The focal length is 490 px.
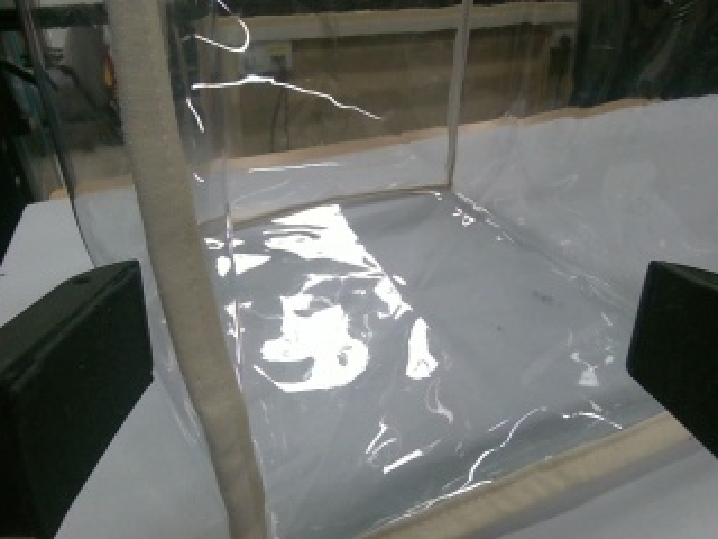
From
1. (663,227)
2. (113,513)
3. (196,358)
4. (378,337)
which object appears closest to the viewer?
(196,358)

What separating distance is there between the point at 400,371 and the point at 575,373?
0.237ft

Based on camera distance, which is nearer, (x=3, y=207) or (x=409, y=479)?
(x=409, y=479)

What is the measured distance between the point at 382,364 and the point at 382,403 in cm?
2.2

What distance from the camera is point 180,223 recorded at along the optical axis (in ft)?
0.298

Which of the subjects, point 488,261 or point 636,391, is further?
point 488,261

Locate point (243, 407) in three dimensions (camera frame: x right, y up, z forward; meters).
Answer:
(-0.027, -0.032, 0.112)

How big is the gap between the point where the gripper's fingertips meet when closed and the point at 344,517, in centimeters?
8.9

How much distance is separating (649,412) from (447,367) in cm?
7.8

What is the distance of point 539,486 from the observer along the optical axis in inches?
6.03

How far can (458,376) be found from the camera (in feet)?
0.671

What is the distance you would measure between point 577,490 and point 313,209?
24.3 cm

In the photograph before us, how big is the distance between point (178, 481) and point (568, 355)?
166 mm

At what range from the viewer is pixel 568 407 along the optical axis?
191 mm

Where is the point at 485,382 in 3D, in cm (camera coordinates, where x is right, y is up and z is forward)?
(5.1, -4.6, 20.1)

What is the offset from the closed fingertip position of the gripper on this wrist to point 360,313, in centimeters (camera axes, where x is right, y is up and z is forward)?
(-0.4, -2.0, 13.1)

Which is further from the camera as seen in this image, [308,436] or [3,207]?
[3,207]

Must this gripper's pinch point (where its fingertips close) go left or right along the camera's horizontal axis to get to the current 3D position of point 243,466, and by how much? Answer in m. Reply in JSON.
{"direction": "left", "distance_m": 0.032}

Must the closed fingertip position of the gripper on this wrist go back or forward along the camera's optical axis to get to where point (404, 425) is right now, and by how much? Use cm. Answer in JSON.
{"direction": "forward", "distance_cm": 7.1}

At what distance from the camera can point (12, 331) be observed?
0.207 ft

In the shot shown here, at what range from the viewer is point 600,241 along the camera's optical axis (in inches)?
12.25

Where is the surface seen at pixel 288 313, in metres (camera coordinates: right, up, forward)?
(-0.036, -0.022, 0.244)

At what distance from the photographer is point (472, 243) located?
30.8cm

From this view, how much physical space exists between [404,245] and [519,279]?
0.232ft

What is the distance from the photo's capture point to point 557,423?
18.5 centimetres

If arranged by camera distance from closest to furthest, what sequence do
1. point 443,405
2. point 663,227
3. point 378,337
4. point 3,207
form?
1. point 443,405
2. point 378,337
3. point 663,227
4. point 3,207

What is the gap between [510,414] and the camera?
188 mm
